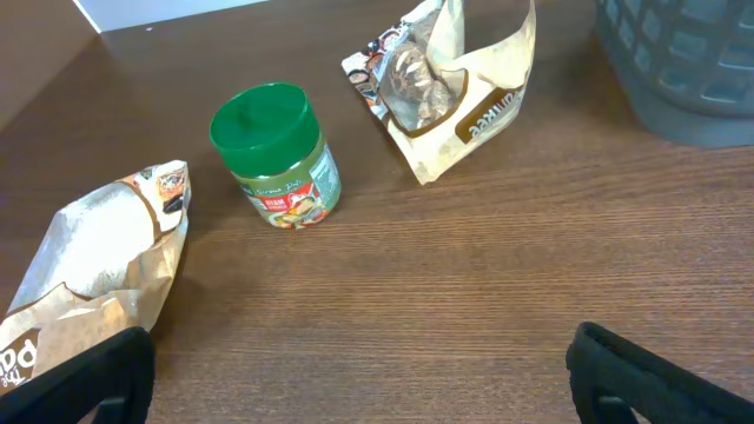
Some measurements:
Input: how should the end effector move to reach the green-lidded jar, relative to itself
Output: Left by 2.6 inches; up by 0.5 inches; forward by 6.1 inches.
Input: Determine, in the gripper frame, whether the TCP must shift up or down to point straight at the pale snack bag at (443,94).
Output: Up.
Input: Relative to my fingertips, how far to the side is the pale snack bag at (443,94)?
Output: Right by 2.0 inches.
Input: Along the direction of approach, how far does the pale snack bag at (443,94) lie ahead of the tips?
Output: About 9.2 inches.
